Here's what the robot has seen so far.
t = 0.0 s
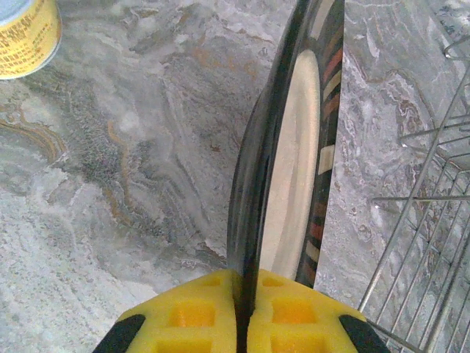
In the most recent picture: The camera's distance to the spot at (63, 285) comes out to 18.4 cm.
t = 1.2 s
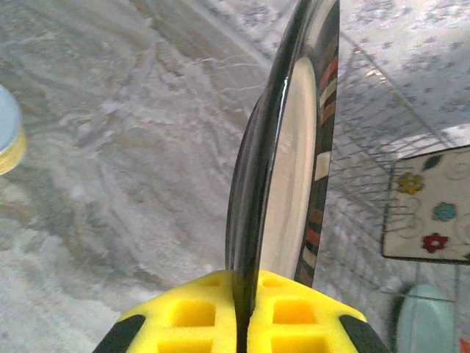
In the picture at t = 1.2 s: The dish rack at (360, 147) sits 58.8 cm from the camera.
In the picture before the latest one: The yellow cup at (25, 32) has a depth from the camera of 13.8 cm.
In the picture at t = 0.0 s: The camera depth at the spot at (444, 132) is 36.4 cm.
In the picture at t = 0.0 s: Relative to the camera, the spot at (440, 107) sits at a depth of 36.0 cm.
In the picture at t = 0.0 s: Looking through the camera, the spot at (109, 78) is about 19.5 cm away.
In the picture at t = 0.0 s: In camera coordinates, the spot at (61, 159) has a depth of 18.3 cm.
